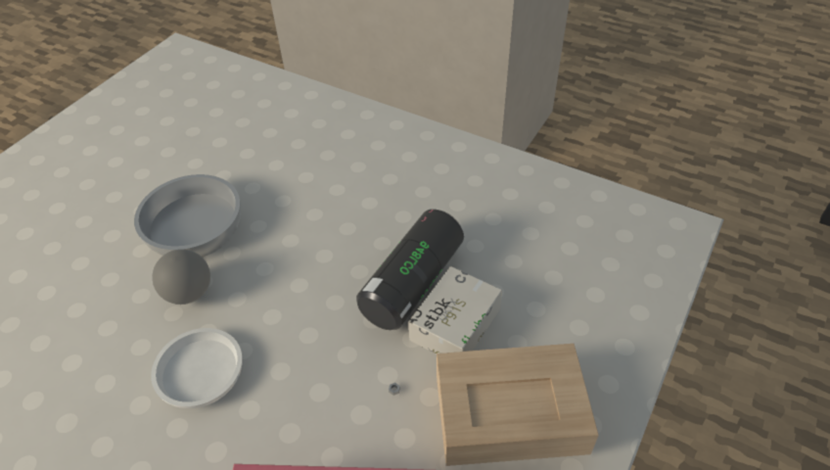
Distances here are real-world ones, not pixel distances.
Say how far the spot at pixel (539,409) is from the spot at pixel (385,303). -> 17 cm
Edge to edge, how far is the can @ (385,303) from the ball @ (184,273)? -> 16 cm
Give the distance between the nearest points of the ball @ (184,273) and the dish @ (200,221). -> 1 cm
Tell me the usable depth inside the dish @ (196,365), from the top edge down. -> 1 cm
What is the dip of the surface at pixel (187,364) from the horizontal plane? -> 0 deg
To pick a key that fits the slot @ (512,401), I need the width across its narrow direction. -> 4 cm
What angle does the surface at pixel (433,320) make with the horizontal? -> 0 deg
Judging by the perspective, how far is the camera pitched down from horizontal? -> 48 deg
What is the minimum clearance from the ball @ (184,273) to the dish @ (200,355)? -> 3 cm
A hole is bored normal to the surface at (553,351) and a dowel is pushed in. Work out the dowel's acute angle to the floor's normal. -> 0 deg
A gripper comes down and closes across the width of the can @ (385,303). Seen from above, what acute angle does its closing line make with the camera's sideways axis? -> 33 deg
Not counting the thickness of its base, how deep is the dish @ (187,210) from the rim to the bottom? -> 2 cm
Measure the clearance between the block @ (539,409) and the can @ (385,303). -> 5 cm
